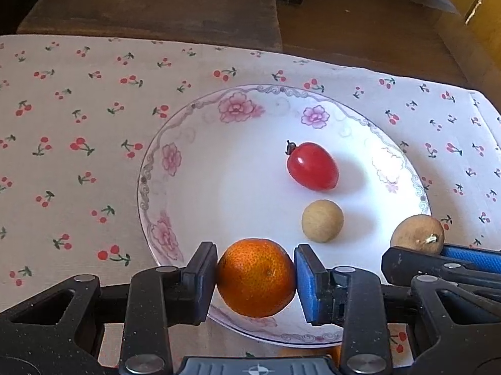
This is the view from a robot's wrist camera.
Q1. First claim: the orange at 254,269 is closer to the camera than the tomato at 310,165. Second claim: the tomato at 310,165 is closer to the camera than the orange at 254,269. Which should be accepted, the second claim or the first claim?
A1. the first claim

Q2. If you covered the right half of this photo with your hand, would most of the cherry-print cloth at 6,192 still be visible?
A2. yes

